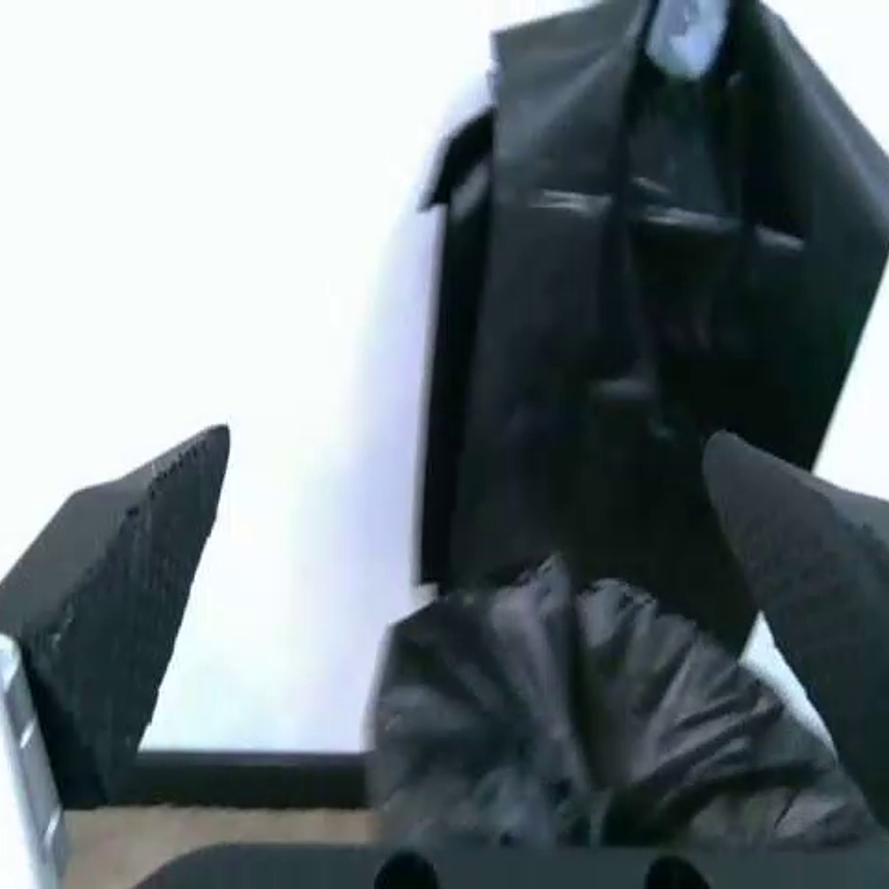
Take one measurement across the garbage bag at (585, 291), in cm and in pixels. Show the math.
True size: about 27.9 cm
Opposite edges: (441, 261), (854, 348)
Size in the image = sqrt((854 - 441)^2 + (348 - 261)^2) = 422 px
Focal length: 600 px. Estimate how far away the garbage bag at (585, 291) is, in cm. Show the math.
Distance from the camera = focal length * true size / size in the image = 600 * 27.9 / 422 = 39.7 cm
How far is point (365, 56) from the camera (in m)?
0.41
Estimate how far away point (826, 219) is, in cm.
38.2
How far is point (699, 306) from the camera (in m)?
0.42
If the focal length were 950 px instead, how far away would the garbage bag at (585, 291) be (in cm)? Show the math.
Distance from the camera = focal length * true size / size in the image = 950 * 27.9 / 422 = 62.8 cm
